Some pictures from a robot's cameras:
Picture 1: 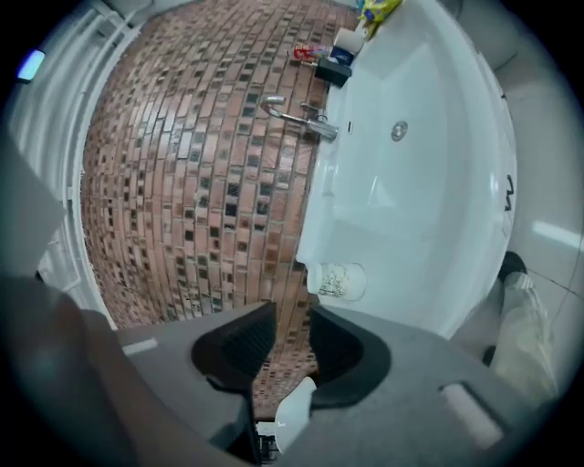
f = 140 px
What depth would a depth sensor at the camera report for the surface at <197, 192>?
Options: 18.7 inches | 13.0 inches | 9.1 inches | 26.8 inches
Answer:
18.7 inches
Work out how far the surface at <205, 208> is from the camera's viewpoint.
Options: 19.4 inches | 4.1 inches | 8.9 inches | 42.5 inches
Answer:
19.4 inches
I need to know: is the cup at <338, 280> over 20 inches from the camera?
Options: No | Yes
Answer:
No
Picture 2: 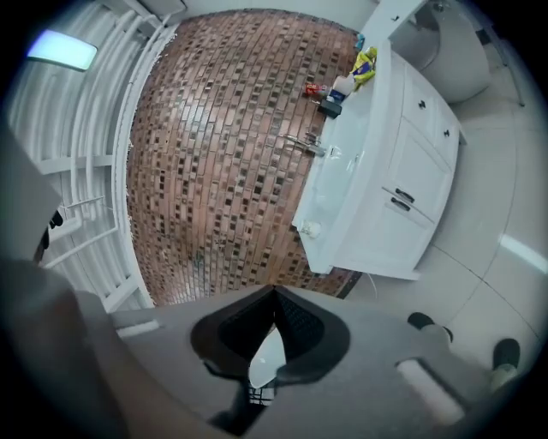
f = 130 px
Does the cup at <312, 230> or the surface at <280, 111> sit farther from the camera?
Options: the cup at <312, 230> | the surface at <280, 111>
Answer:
the surface at <280, 111>
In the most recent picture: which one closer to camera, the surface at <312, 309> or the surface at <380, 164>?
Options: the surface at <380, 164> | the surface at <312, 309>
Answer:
the surface at <312, 309>
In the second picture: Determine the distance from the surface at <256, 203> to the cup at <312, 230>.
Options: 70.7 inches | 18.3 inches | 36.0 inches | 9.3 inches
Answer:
18.3 inches
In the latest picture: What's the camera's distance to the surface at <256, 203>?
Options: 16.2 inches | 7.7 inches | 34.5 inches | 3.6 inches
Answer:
34.5 inches
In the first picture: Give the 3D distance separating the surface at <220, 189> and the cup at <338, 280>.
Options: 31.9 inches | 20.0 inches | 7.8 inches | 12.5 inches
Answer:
20.0 inches
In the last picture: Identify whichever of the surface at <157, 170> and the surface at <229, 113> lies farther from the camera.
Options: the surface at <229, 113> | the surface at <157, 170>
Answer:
the surface at <157, 170>
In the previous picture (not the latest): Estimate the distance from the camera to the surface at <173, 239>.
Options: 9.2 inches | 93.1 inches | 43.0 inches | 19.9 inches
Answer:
19.9 inches
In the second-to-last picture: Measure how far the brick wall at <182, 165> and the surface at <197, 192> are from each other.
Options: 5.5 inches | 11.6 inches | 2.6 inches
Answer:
5.5 inches
